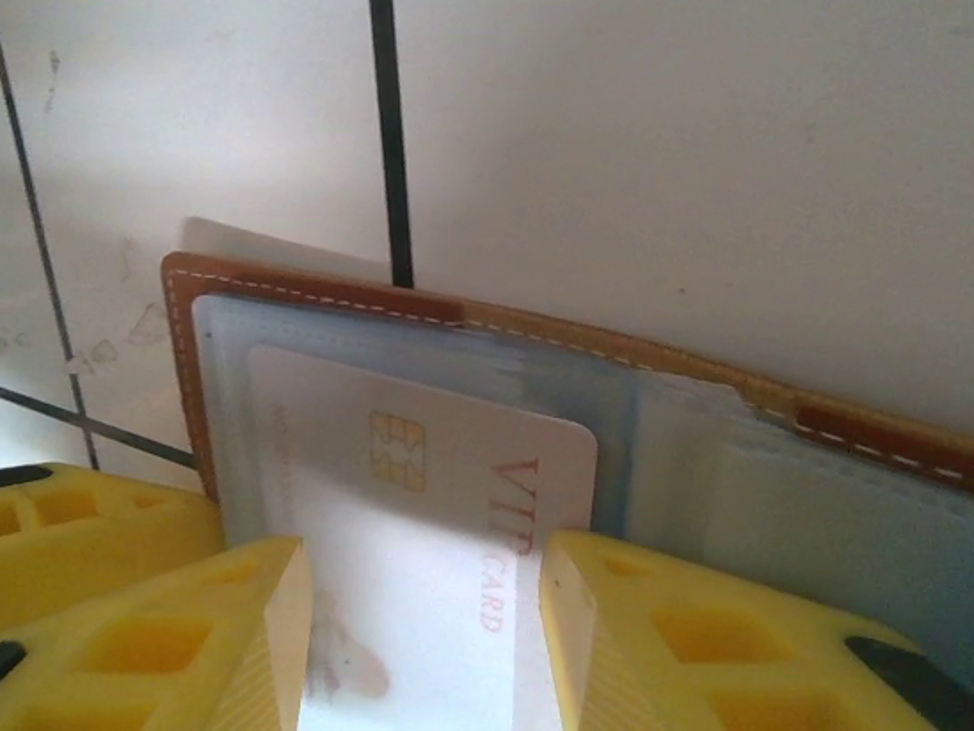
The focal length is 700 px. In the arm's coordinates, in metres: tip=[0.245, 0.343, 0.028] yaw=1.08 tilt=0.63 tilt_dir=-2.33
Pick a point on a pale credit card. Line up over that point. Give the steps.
Pale credit card: at (423, 495)
Spot straight below the gripper: (470, 532)
Offset right in the image: about -0.008 m
Offset up in the image: about 0.004 m
Image right, in the arm's axes = (cos(yaw), sin(yaw)) = (cos(1.08), sin(1.08)) = (0.471, 0.882)
Image up, in the arm's axes = (-sin(yaw), cos(yaw)) = (-0.882, 0.471)
Move = offset right * image right + offset up * image up = -0.008 * (0.471, 0.882) + 0.004 * (-0.882, 0.471) = (-0.007, -0.005) m
Goal = tip + move = (0.245, 0.343) + (-0.007, -0.005) = (0.238, 0.338) m
Length of the move = sqrt((-0.007)^2 + (-0.005)^2) = 0.009 m
Already lined up (within 0.02 m)? 0.009 < 0.02, so yes
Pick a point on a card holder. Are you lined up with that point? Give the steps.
Card holder: at (834, 500)
Spot straight below the gripper: (470, 532)
Offset right in the image: about 0.043 m
Offset up in the image: about 0.017 m
Image right, in the arm's axes = (cos(yaw), sin(yaw)) = (cos(1.08), sin(1.08)) = (0.471, 0.882)
Image up, in the arm's axes = (-sin(yaw), cos(yaw)) = (-0.882, 0.471)
Move = offset right * image right + offset up * image up = 0.043 * (0.471, 0.882) + 0.017 * (-0.882, 0.471) = (0.005, 0.046) m
Goal = tip + move = (0.245, 0.343) + (0.005, 0.046) = (0.250, 0.389) m
Length of the move = sqrt(0.005^2 + 0.046^2) = 0.046 m
Lined up (within 0.02 m)? 0.046 >= 0.02, so no
